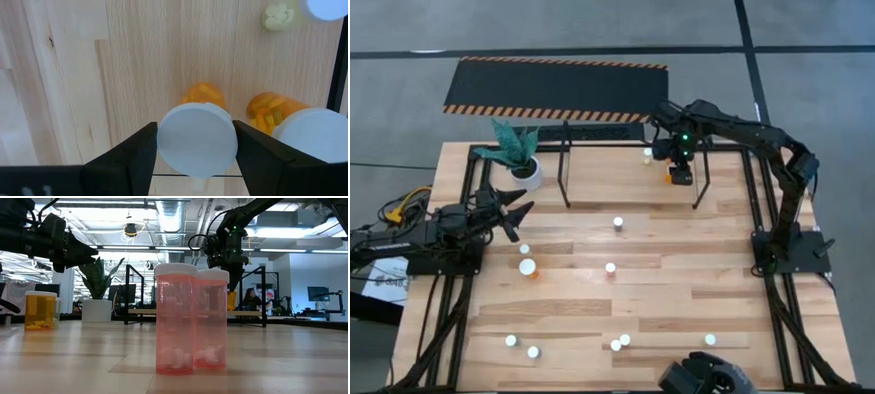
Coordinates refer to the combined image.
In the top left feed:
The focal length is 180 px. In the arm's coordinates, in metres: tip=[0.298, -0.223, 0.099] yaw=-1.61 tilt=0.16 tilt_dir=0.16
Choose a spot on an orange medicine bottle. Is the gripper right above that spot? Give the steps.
Orange medicine bottle: pixel (202, 95)
Where the gripper would land: (193, 128)
Error right in the image ≈ 0.012 m
Error up in the image ≈ 0.011 m
Image right, in the arm's axes = (cos(yaw), sin(yaw)) = (cos(-1.61), sin(-1.61)) = (-0.039, -0.999)
Image up, in the arm's axes = (-sin(yaw), cos(yaw)) = (0.999, -0.039)
Move = error right × image right + error up × image up = 0.012 × (-0.039, -0.999) + 0.011 × (0.999, -0.039) = (0.011, -0.012) m
New position = tip + move = (0.298, -0.223) + (0.011, -0.012) = (0.309, -0.235) m
Length of the move = √(0.011² + (-0.012)²) = 0.016 m
Lined up (within 0.02 m)? 0.016 < 0.02, so yes
